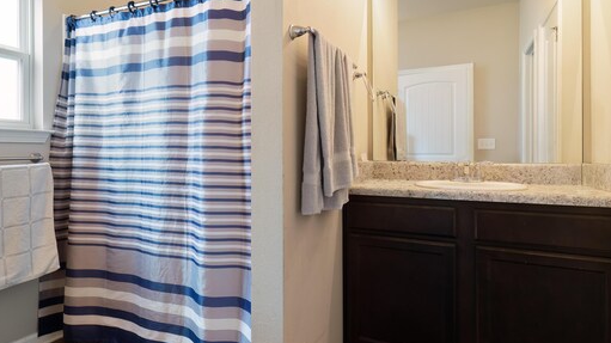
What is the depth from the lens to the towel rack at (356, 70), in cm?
126.9
